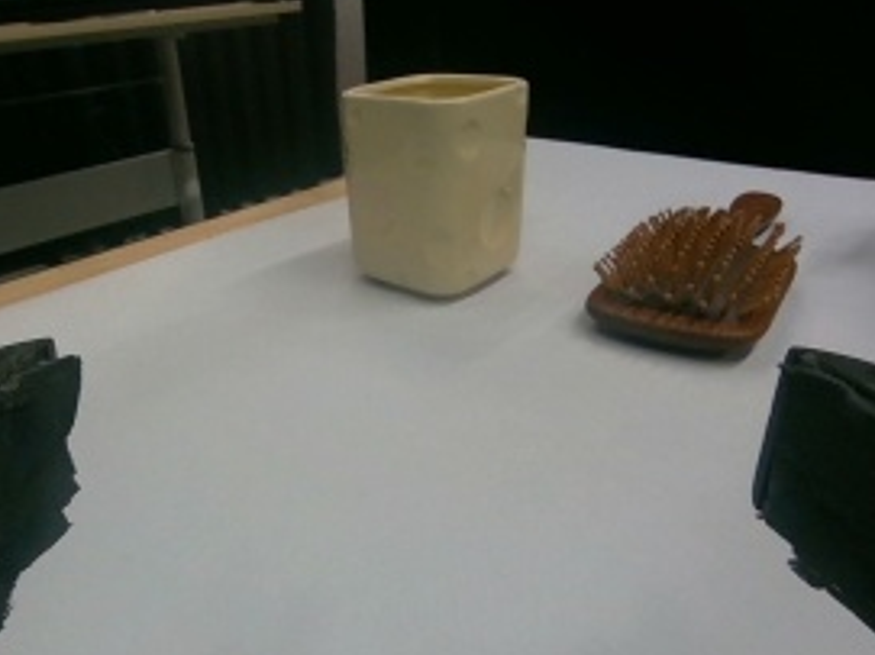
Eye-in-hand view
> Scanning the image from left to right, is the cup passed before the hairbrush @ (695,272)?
yes
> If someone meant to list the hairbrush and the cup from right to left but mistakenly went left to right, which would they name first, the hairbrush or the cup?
the cup
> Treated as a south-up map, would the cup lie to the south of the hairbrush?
yes
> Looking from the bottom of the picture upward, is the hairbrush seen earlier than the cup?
yes
